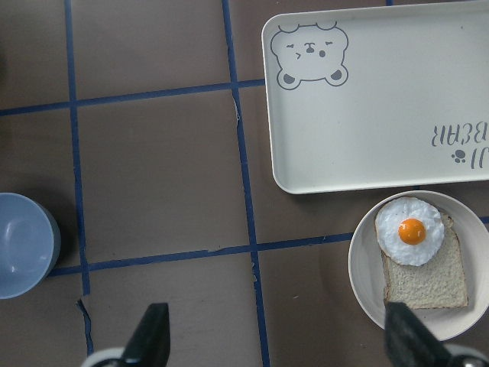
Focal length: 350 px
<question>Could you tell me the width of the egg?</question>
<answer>0.09 m</answer>
